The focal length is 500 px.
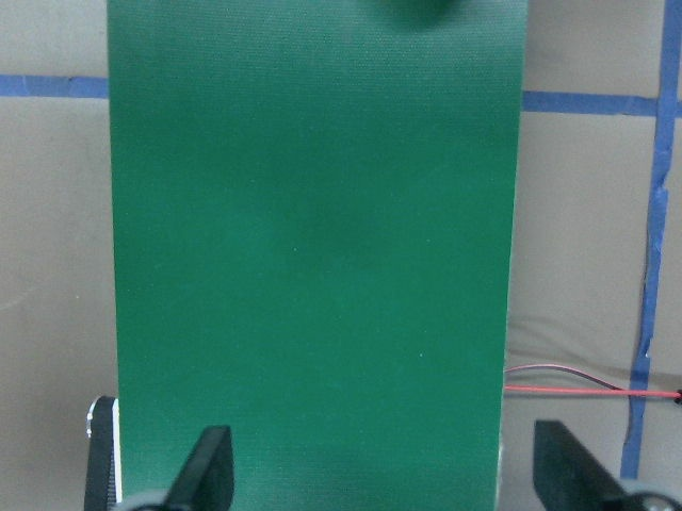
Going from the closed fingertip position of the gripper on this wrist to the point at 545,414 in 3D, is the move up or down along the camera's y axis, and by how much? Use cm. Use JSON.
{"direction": "down", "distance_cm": 2.9}

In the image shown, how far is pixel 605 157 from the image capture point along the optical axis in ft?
0.832

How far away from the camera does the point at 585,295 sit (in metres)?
0.262

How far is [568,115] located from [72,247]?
10.34 inches

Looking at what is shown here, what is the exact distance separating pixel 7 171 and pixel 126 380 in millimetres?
141

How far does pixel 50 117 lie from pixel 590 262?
0.941 feet

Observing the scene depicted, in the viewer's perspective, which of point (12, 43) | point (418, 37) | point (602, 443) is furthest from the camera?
point (602, 443)

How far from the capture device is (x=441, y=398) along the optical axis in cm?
19.1

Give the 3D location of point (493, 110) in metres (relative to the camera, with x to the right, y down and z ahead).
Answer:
(0.055, -0.053, 0.179)

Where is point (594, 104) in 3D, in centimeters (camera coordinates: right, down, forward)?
(12.7, -7.7, 25.1)

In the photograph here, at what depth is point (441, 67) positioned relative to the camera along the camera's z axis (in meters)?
0.178

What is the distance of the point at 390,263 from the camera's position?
0.185 m

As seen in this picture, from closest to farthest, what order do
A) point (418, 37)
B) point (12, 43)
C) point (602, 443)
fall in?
point (418, 37) < point (12, 43) < point (602, 443)

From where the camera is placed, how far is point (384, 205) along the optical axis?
183 mm

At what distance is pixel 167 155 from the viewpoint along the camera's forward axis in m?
0.179

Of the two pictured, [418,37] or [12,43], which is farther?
[12,43]

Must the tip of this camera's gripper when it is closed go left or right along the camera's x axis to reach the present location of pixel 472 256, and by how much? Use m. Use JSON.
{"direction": "right", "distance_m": 0.036}

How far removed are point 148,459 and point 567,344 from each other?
21.1cm

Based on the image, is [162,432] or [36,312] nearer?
[162,432]

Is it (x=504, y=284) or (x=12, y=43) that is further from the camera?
(x=12, y=43)

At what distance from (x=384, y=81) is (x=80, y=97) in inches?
6.40

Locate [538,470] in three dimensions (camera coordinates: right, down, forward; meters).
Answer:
(0.056, 0.061, 0.141)

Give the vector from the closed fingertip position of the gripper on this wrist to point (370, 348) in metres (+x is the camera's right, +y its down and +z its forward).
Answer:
(-0.001, -0.022, 0.029)

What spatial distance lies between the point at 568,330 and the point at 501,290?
10.2 cm

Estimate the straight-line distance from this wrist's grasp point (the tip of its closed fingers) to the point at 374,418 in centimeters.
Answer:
3.3

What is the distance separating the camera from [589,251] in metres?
0.259

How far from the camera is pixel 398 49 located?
0.177 meters
